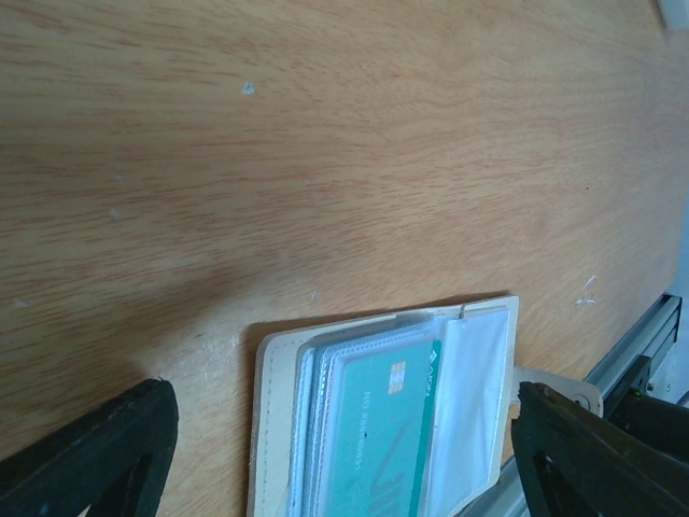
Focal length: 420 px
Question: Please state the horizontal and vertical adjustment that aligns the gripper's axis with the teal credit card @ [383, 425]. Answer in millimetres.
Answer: You'd move 14 millimeters right and 45 millimeters down.

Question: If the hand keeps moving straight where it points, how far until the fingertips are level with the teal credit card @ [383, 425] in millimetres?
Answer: 35 millimeters.

